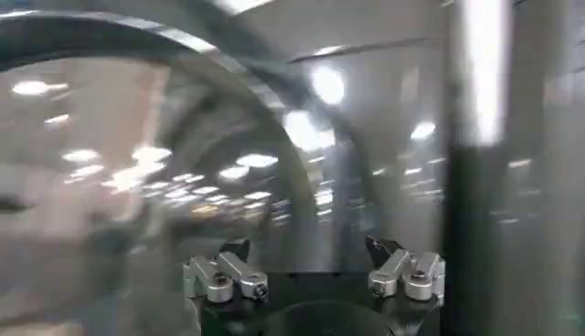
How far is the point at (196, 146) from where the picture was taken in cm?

37.6 centimeters.

